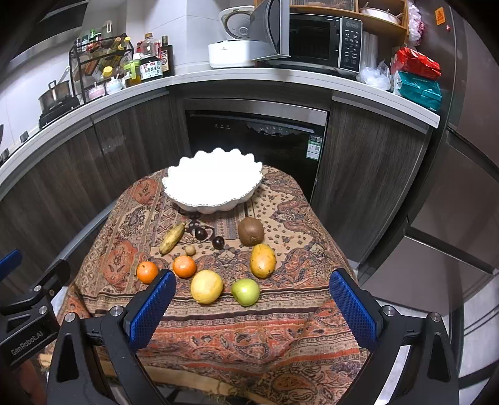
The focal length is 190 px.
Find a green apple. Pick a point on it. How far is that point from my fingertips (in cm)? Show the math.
Where the fingertips would meet: pixel (253, 267), depth ~ 12.9 cm
Green apple: pixel (245, 291), depth ~ 29.9 cm
Forward = object depth - fingertip depth = 29.9 - 12.9 = 17.0 cm
Right of the fingertips ~ -1.2 cm
Down from the fingertips ~ 9.1 cm
Total distance = sqrt(forward**2 + right**2 + down**2) = sqrt(17.0**2 + (-1.2)**2 + 9.1**2) = 19.3 cm
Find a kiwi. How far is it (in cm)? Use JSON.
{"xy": [251, 231], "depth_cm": 39.6}
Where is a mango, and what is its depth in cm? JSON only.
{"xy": [263, 260], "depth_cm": 35.4}
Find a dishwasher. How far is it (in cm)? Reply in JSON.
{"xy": [256, 140], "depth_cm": 68.1}
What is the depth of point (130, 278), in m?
0.346
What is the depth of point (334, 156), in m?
0.577
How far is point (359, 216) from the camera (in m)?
0.666
